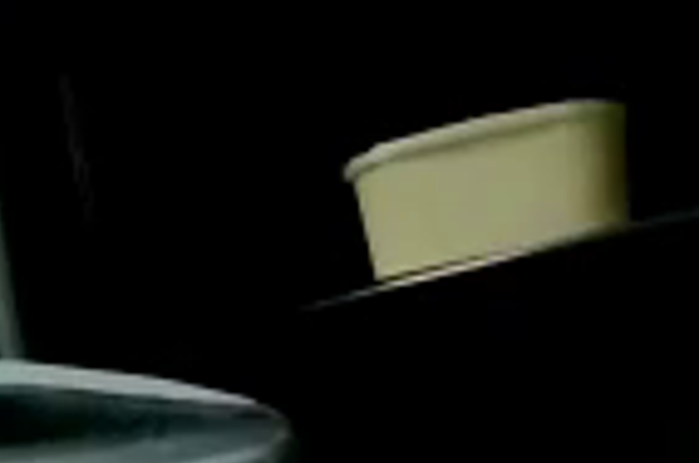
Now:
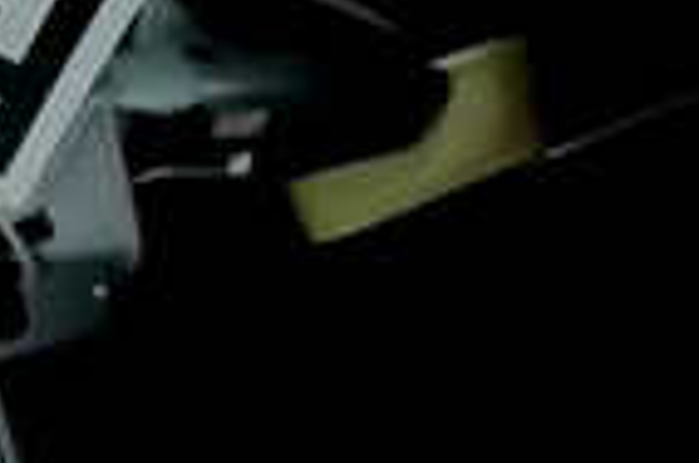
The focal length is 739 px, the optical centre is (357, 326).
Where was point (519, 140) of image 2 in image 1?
[606, 206]
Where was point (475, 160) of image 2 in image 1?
[557, 218]
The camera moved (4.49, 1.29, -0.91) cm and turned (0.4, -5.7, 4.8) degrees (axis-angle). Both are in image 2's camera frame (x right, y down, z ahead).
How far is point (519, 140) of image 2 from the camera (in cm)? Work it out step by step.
Same point in image 1: (606, 206)
Lens distortion: too large to triangulate
Depth ≈ 24.5 cm
